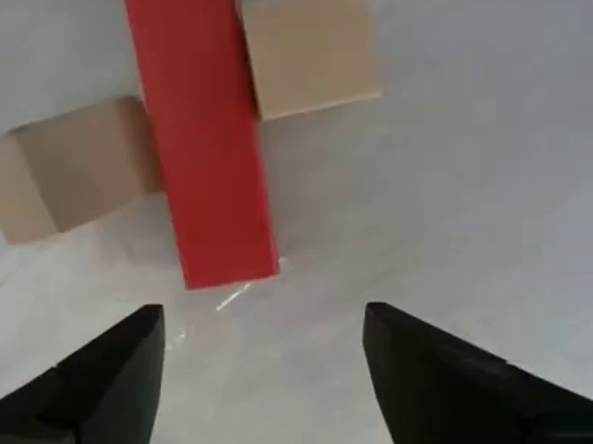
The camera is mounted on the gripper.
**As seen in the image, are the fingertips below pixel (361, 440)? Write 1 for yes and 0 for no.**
0.

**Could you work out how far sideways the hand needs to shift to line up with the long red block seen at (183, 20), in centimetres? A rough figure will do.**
Left 2 cm.

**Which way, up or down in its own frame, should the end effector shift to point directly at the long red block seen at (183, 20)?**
Up.

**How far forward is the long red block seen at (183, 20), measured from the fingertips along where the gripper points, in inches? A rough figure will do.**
2 in.

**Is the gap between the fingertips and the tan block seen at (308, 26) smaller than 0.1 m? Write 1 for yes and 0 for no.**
1

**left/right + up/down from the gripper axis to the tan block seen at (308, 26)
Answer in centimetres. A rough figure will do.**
Right 1 cm, up 6 cm.

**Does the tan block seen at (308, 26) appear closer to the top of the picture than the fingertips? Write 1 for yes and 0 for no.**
1.

